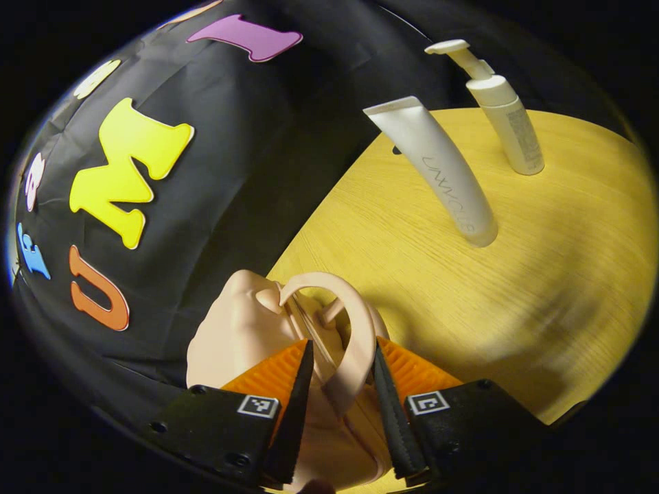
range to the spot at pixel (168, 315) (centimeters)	49.2
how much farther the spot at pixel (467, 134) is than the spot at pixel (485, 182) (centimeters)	5.4
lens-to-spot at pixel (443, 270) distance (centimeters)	19.8
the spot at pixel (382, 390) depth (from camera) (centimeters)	7.9
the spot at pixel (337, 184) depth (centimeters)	51.6
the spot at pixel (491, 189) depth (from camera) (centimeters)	18.9
